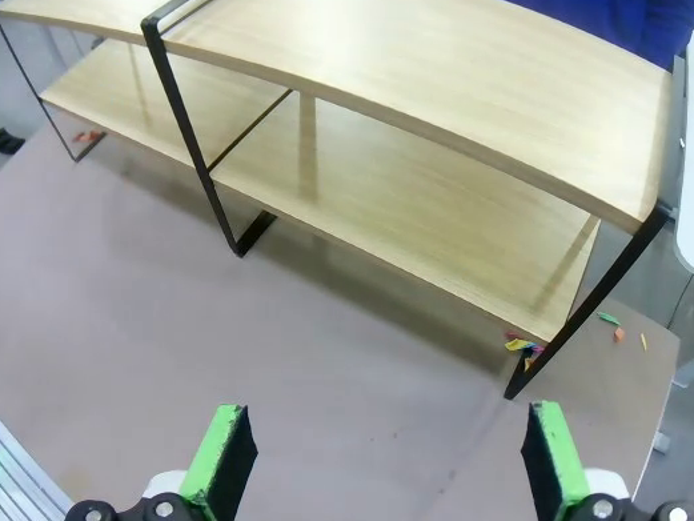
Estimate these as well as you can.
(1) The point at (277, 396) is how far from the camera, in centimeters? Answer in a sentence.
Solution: The camera sees the point at (277, 396) at a depth of 54.1cm.
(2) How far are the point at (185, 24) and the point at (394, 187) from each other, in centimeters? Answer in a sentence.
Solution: The point at (185, 24) and the point at (394, 187) are 26.0cm apart.
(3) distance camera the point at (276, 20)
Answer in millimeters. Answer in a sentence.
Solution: The point at (276, 20) sits 359mm from the camera.
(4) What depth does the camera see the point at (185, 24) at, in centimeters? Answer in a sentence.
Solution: The point at (185, 24) has a depth from the camera of 36.9cm.
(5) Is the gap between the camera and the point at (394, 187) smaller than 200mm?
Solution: no
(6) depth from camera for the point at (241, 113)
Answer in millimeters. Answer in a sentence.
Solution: Measured from the camera, the point at (241, 113) is 570mm away.
